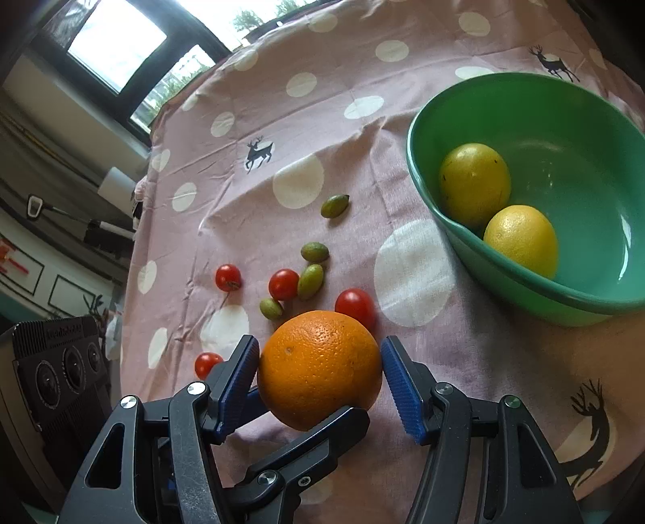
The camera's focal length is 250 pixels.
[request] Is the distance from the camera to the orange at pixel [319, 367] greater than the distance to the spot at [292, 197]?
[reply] No.
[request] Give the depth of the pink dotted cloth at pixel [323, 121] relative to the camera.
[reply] Approximately 34.9 centimetres.
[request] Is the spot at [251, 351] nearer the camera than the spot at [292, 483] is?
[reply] No.
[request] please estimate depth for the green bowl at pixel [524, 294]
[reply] I'd say 8.2 centimetres.
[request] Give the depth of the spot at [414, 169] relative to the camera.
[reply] 11.6 centimetres from the camera.
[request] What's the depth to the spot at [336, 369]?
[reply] That's 9.9 centimetres.
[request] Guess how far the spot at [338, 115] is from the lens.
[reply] The spot at [338, 115] sits about 33.6 centimetres away.
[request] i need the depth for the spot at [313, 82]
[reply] Its depth is about 38.5 centimetres.
